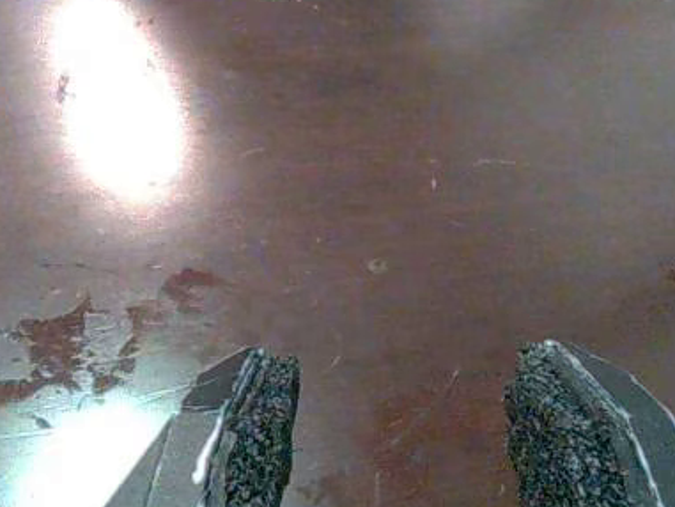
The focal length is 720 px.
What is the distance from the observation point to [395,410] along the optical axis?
17.9cm

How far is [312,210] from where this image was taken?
227 millimetres

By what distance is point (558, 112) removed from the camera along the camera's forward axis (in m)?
0.272

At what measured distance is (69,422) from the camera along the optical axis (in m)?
0.165

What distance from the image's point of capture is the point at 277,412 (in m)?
0.097

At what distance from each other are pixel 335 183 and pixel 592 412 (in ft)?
0.534

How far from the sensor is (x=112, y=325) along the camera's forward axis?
0.189 meters

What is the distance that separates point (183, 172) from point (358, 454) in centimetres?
11.1

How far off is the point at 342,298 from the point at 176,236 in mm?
53

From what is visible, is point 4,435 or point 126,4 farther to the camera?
point 126,4

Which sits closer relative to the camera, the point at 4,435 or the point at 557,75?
the point at 4,435

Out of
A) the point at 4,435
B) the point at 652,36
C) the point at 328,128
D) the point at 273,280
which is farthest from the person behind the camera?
the point at 652,36

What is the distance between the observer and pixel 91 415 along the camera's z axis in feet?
0.549

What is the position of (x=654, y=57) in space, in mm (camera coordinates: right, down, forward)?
(131, -81, 305)

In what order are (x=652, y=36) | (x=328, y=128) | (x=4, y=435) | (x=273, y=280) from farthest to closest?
(x=652, y=36) > (x=328, y=128) > (x=273, y=280) > (x=4, y=435)

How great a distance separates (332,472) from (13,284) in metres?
0.102

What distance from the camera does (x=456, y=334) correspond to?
0.644 ft

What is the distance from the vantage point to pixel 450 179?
24.1 cm

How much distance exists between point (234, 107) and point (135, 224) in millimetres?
67

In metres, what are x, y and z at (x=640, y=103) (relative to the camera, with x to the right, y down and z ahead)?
(0.116, -0.057, 0.280)

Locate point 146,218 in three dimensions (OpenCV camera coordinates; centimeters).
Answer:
(-5.8, -1.0, 21.7)

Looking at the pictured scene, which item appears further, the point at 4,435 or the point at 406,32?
the point at 406,32
